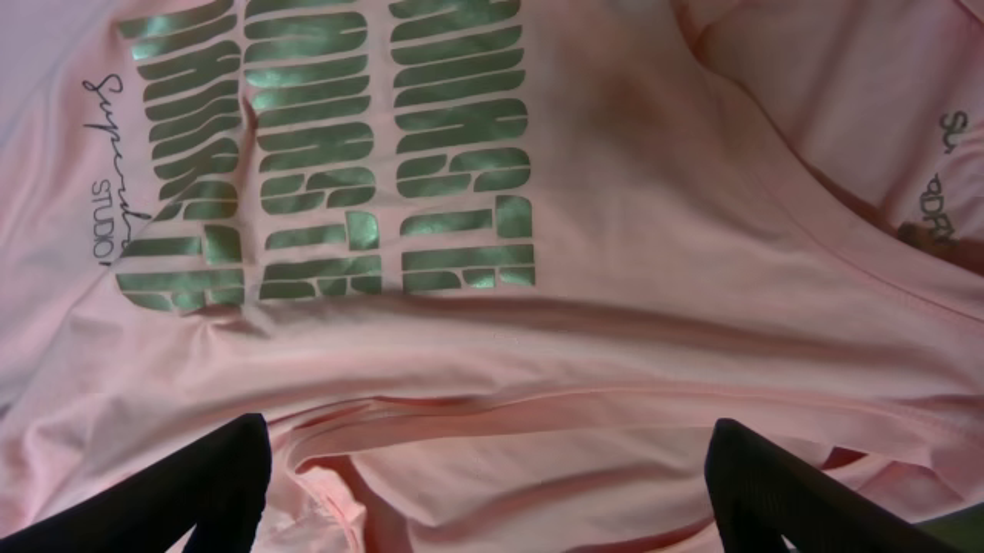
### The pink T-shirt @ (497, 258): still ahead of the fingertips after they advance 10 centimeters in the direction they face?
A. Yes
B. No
A. Yes

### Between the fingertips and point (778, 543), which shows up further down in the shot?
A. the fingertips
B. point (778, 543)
B. point (778, 543)

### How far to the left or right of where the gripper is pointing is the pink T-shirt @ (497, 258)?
right by 0.4 centimeters

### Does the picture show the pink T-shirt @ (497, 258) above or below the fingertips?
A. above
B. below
A. above

